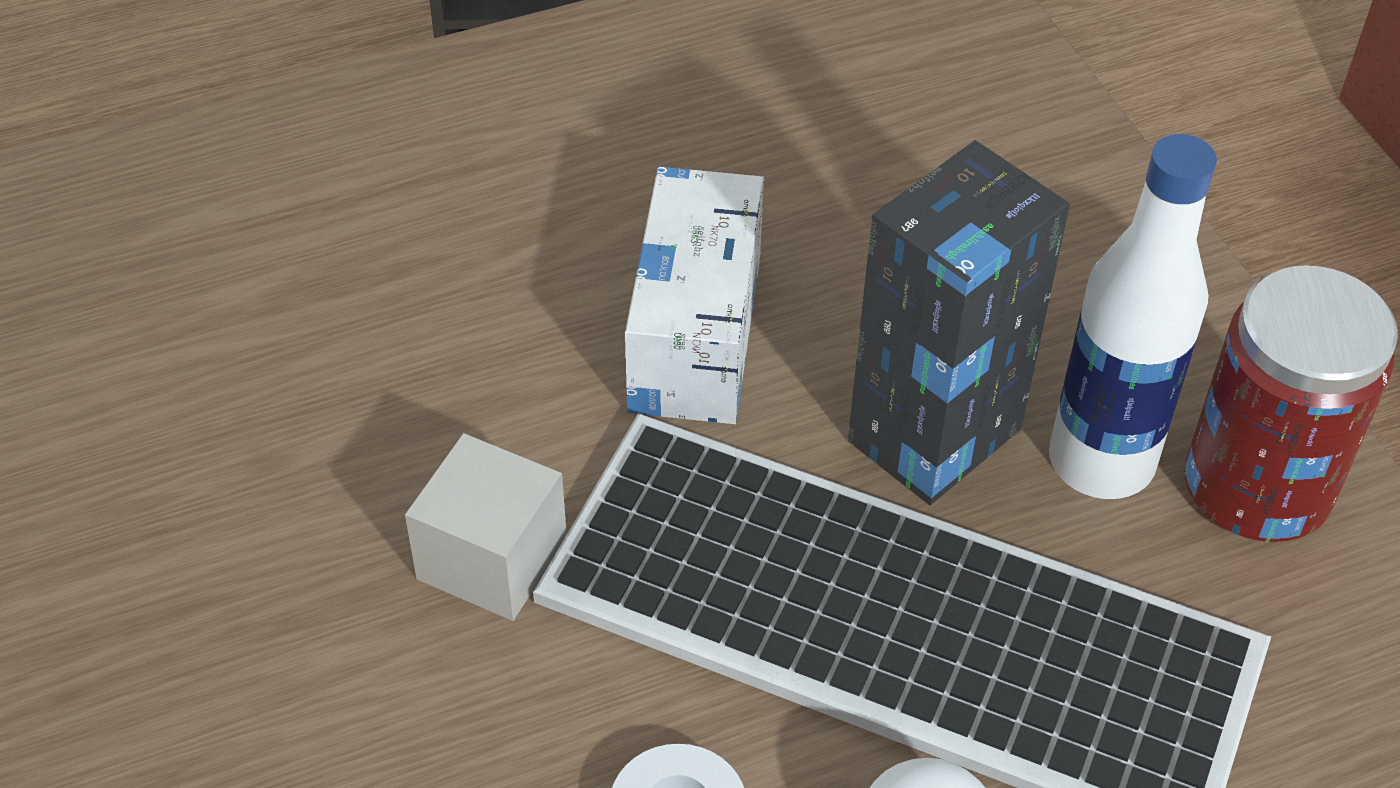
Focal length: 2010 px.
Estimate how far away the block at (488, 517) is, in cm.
107.1
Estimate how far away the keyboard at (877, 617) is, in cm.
102.8
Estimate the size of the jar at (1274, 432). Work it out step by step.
Physical span ~ 15.3 cm
Edge pixels: (1232, 531), (1343, 272)
Span in the image = sqrt((1343 - 1232)**2 + (531 - 272)**2) = 282 px
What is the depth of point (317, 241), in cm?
121.5
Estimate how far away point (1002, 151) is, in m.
1.27
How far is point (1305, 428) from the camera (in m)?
1.00
